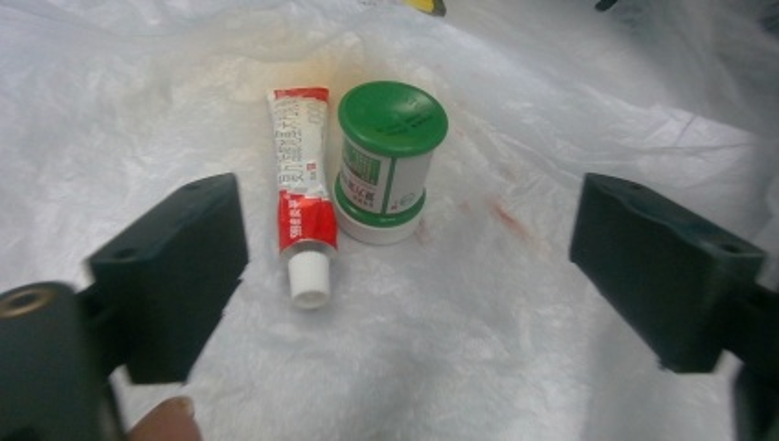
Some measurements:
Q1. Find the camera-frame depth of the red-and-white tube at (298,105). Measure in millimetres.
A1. 202 mm

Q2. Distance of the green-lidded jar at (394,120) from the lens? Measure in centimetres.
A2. 13.9 cm

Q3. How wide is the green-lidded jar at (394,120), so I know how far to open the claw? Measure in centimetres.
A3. 3.1 cm

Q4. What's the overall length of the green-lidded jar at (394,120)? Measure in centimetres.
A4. 6.4 cm

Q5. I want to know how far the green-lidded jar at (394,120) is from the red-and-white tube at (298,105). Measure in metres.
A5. 0.083 m

